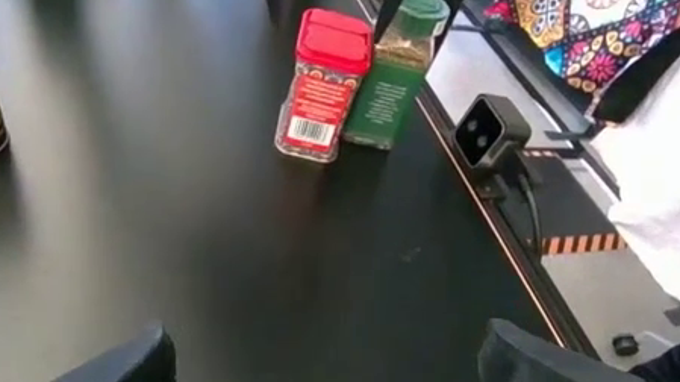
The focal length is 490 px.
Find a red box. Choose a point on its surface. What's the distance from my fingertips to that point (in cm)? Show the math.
Where the fingertips would meet: at (326, 351), depth ~ 11.0 cm
Red box: at (323, 84), depth ~ 31.0 cm
Forward = object depth - fingertip depth = 31.0 - 11.0 = 20.0 cm
Right of the fingertips ~ 1.6 cm
Down from the fingertips ~ -13.4 cm
Total distance = sqrt(forward**2 + right**2 + down**2) = sqrt(20.0**2 + 1.6**2 + (-13.4)**2) = 24.1 cm
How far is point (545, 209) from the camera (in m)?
1.697
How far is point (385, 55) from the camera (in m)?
0.325
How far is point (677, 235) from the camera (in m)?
1.596
